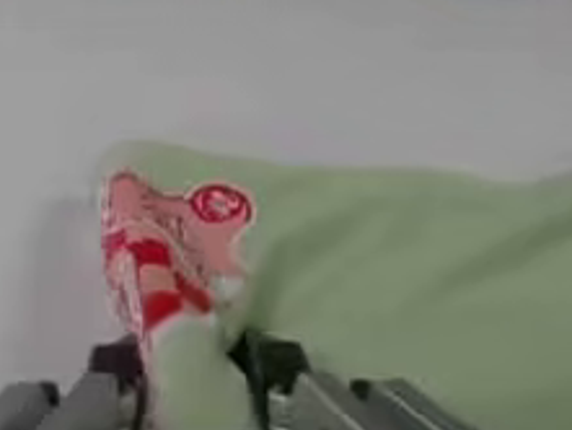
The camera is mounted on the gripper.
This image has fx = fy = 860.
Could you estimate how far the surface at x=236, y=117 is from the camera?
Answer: About 0.367 m.
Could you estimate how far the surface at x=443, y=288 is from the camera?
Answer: About 0.274 m.
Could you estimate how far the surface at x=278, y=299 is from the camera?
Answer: About 0.276 m.
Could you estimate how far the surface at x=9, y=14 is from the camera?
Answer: About 0.428 m.
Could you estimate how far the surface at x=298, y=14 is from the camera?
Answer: About 0.473 m.
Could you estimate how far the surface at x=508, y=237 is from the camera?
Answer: About 0.289 m.
